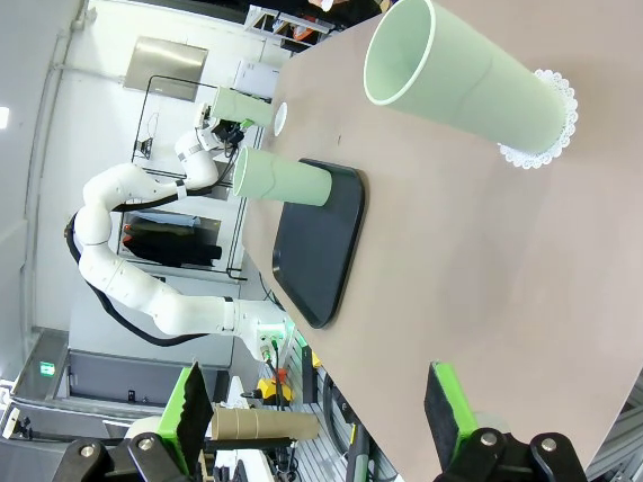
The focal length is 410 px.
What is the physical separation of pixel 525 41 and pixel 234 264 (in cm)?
447.8

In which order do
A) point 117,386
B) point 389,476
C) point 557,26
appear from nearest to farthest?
1. point 557,26
2. point 389,476
3. point 117,386

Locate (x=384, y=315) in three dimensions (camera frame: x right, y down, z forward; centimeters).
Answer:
(8.0, 9.4, 50.5)

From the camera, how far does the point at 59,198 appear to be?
379.4cm

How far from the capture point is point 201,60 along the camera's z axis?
13.206ft

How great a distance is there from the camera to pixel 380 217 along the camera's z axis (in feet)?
1.81

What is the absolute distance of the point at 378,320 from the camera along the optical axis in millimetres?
513

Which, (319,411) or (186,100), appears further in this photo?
(186,100)

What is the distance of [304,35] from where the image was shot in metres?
3.31

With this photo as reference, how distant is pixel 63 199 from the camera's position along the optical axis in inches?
150.18

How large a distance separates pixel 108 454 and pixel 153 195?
3.793ft

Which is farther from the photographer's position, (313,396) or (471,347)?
(313,396)

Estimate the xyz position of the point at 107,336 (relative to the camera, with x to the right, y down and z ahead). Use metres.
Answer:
(-2.496, 1.088, 4.219)

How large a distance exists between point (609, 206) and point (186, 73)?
4474mm

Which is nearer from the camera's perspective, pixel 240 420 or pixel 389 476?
pixel 389 476

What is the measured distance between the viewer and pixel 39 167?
355.1cm

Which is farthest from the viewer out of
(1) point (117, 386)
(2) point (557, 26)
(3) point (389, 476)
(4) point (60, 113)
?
(1) point (117, 386)

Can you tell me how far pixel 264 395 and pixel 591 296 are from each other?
0.97 metres

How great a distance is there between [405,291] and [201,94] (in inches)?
166.23

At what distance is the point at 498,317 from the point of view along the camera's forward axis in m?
0.34

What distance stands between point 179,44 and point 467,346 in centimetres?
452.4

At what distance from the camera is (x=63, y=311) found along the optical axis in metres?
4.04

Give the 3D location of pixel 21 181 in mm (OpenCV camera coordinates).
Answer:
(-2979, -638, 3277)
